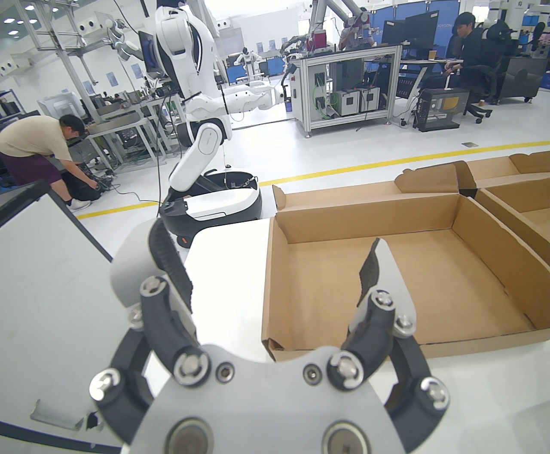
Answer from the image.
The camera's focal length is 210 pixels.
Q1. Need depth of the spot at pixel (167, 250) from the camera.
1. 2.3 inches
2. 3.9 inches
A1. 2.

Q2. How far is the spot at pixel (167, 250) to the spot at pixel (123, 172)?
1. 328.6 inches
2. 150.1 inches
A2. 2.

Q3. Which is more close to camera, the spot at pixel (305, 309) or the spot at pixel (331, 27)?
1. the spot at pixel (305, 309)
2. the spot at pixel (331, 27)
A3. 1.

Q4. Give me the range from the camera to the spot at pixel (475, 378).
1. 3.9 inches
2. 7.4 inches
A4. 2.

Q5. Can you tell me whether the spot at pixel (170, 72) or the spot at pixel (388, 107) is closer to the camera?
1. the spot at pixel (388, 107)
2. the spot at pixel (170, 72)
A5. 2.

